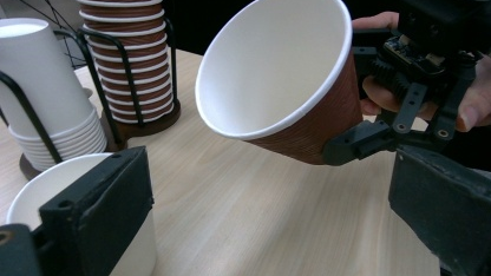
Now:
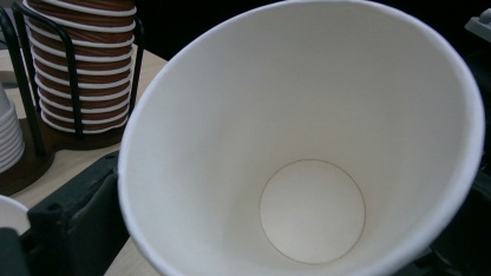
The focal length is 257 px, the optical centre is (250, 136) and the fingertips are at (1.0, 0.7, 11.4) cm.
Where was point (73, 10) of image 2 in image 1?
[120, 22]
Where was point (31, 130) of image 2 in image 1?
[109, 124]
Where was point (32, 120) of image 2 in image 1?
[109, 116]
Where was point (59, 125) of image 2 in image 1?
[125, 119]
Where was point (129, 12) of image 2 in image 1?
[159, 14]
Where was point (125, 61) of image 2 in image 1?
[163, 56]
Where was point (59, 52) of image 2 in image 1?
[116, 59]
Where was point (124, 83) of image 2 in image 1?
[166, 74]
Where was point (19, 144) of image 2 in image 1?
[103, 136]
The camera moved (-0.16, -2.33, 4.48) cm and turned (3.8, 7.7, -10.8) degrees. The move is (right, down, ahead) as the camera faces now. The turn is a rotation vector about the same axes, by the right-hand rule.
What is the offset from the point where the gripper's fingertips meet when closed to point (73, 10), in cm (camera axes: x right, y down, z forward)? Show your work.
Same point in image 1: (120, 22)
Lens distortion: small
With the camera's turn undone = (120, 22) rotated by (-3.8, -7.7, 10.8) degrees = (102, 8)
Parallax in x = 102 - 73 = 29 px
Pixels from centre = 102 - 250 = -148 px
Depth = (focal length * move right - pixels from centre * move ahead) / parallax = (257 * (-0.16) - (-148) * 4.48) / 29 = (-41.12 - (-663.04)) / 29 = 621.92 / 29 = 21.4 cm
Right of the camera: about -14.9 cm
Down from the camera: about -10.6 cm
From the fingertips = (right, down, depth) - fingertips = (-14.9, -10.6, 21.4) - (1.0, 0.7, 11.4) = (-15.9, -11.3, 10.0) cm
Between the fingers? no
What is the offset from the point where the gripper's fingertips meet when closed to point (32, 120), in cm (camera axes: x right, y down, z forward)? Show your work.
Same point in image 1: (109, 116)
Lens distortion: small
With the camera's turn undone = (109, 116) rotated by (-3.8, -7.7, 10.8) degrees = (67, 100)
Parallax in x = 67 - 32 = 35 px
Pixels from centre = 67 - 250 = -183 px
Depth = (focal length * move right - pixels from centre * move ahead) / parallax = (257 * (-0.16) - (-183) * 4.48) / 35 = (-41.12 - (-819.84)) / 35 = 778.72 / 35 = 22.2 cm
Right of the camera: about -19.0 cm
Down from the camera: about -1.3 cm
From the fingertips = (right, down, depth) - fingertips = (-19.0, -1.3, 22.2) - (1.0, 0.7, 11.4) = (-20.0, -2.0, 10.8) cm
Between the fingers? no
